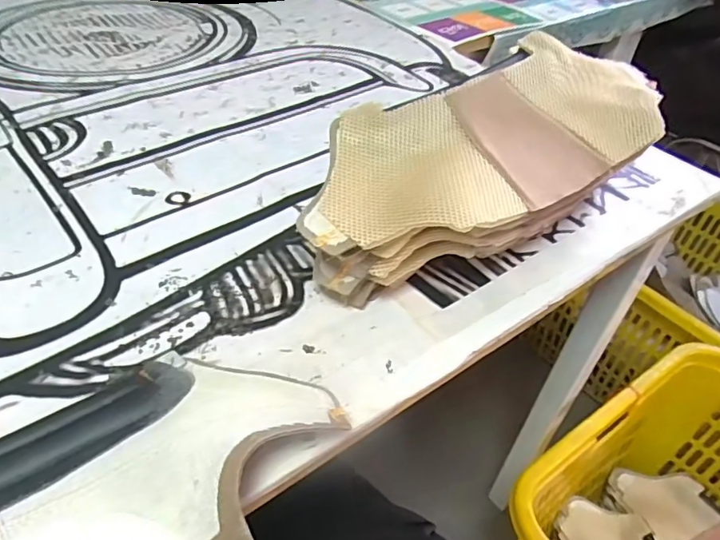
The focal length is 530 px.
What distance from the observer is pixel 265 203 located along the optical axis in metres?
0.469

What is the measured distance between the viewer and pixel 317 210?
35.0 cm

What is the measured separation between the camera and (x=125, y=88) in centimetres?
60.0

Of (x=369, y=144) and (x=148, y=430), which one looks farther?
(x=369, y=144)

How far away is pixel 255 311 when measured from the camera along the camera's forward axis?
373 mm

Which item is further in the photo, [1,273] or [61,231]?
[61,231]

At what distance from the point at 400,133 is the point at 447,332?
0.489 feet

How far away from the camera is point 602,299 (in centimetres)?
64.4

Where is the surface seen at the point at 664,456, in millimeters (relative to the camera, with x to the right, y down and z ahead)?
(574, 352, 996)

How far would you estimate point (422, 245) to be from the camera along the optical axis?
1.159ft

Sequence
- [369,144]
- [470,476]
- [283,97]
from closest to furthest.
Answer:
[369,144] < [283,97] < [470,476]

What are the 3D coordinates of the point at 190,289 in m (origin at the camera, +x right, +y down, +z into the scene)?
(-0.124, 0.014, 0.386)

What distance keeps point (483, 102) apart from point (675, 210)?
0.735 feet

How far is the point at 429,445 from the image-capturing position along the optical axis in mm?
1119

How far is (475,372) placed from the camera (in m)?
1.157

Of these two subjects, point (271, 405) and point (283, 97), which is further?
point (283, 97)

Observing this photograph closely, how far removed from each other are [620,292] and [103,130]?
0.601 m

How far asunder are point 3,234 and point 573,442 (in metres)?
0.698

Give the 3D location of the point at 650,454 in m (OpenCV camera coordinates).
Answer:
(0.560, 0.356, 1.018)

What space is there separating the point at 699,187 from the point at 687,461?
681mm

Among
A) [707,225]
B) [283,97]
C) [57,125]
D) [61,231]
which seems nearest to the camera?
[61,231]

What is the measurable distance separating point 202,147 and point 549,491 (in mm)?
667

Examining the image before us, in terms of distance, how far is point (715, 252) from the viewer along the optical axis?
124.3 cm
